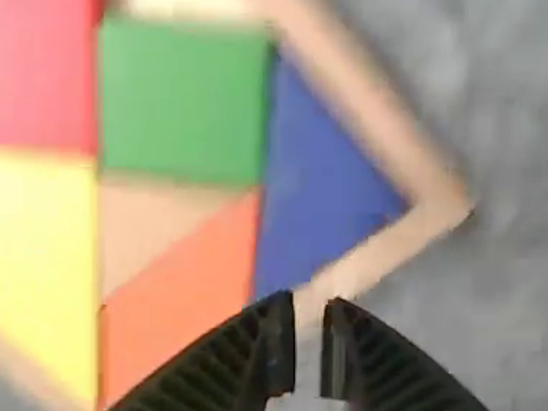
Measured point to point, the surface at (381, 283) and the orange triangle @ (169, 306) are 5.5 centimeters apart.
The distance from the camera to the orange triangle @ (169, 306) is 17.0 centimeters.
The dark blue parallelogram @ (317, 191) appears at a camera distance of 15.8 centimeters.
